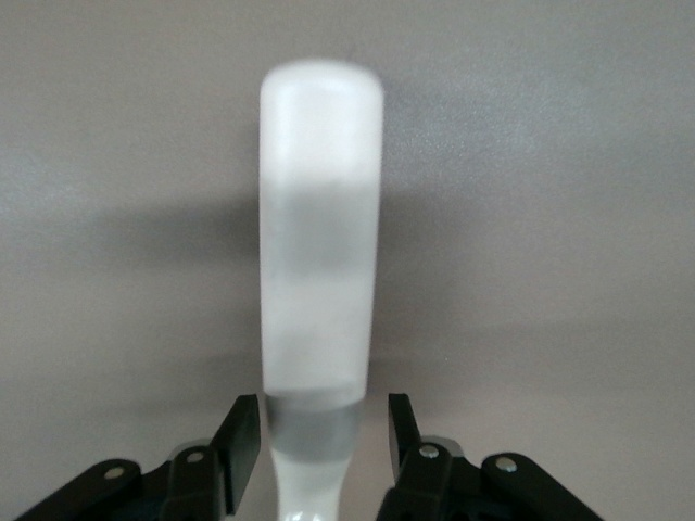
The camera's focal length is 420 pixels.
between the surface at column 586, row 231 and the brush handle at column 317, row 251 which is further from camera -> The surface at column 586, row 231.
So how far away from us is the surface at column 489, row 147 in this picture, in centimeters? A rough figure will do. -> 18 centimeters.
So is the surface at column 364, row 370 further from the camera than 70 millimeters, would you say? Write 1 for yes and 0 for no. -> 1
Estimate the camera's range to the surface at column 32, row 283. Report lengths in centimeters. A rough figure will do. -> 20 centimeters.
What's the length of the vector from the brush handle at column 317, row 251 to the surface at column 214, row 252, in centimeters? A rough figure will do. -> 8 centimeters.
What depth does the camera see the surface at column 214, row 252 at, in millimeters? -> 194 millimeters.
